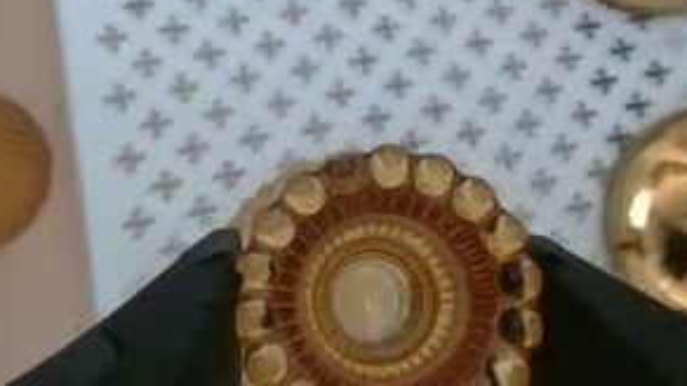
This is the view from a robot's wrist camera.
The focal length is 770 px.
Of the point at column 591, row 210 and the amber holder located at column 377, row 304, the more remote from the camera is the point at column 591, row 210.
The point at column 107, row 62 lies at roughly 189 mm from the camera.
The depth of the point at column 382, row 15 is 202 mm.
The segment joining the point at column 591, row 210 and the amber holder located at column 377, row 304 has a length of 121 mm.
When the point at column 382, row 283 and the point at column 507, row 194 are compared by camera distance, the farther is the point at column 507, row 194.
